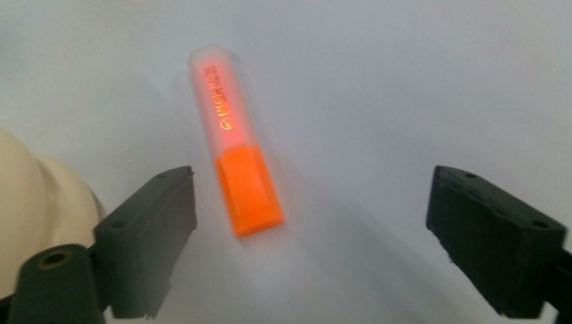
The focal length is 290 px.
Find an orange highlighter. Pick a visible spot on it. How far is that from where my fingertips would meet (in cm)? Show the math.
Where the fingertips would meet: pixel (308, 178), depth ≈ 11.2 cm
Orange highlighter: pixel (252, 205), depth ≈ 13.7 cm
Ahead = object depth - fingertip depth = 13.7 - 11.2 = 2.5 cm
Right of the fingertips ≈ -2.4 cm
Down from the fingertips ≈ 1.4 cm
Total distance = sqrt(ahead^2 + right^2 + down^2) = sqrt(2.5^2 + (-2.4)^2 + 1.4^2) = 3.7 cm
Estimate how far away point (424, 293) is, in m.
0.124
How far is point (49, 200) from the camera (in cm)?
11.5
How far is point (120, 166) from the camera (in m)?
0.162
